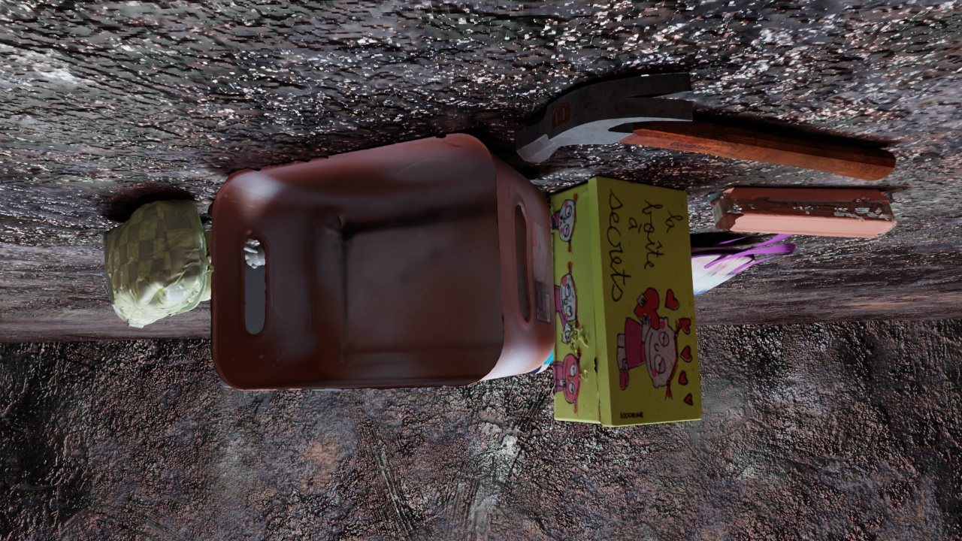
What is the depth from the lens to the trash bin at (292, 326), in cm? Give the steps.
Edge pixels: (211, 318), (349, 318)
True size parallel to the image plane ~ 21.6 cm
Apparent size = 349 - 211 = 138 px
Focal length ~ 690 px
Distance from the camera = focal length * true size / apparent size = 690 * 21.6 / 138 = 108.0 cm
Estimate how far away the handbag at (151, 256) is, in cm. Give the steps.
Edge pixels: (158, 200), (157, 320)
True size parallel to the image plane ~ 12.1 cm
Apparent size = sqrt((158 - 157)**2 + (320 - 200)**2) = 120 px
Distance from the camera = focal length * true size / apparent size = 690 * 12.1 / 120 = 69.6 cm
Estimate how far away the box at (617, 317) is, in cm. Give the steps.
Edge pixels: (614, 178), (622, 426)
True size parallel to the image plane ~ 23.3 cm
Apparent size = sqrt((622 - 614)**2 + (426 - 178)**2) = 248 px
Distance from the camera = focal length * true size / apparent size = 690 * 23.3 / 248 = 64.8 cm
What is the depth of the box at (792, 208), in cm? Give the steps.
Edge pixels: (712, 212), (893, 214)
True size parallel to the image plane ~ 17.8 cm
Apparent size = sqrt((893 - 712)**2 + (214 - 212)**2) = 181 px
Distance from the camera = focal length * true size / apparent size = 690 * 17.8 / 181 = 67.9 cm
